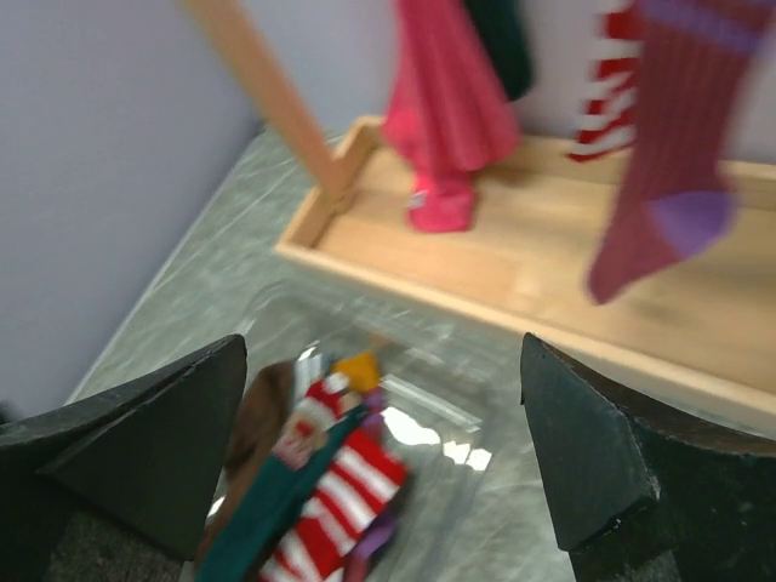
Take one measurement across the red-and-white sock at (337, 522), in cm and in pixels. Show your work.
Real size ≈ 6.2 cm
Opposite edges: (306, 502), (359, 537)
Size in the image = √((359 - 306)² + (537 - 502)²) = 64 px
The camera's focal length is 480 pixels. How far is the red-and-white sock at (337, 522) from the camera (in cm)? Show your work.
Depth = focal length · real size / size in the image = 480 · 6.2 / 64 = 46.5 cm
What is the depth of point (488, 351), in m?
0.51
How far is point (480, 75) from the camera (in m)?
0.46
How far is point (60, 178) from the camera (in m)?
0.63
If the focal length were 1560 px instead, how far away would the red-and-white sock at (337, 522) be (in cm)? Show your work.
Depth = focal length · real size / size in the image = 1560 · 6.2 / 64 = 151.1 cm
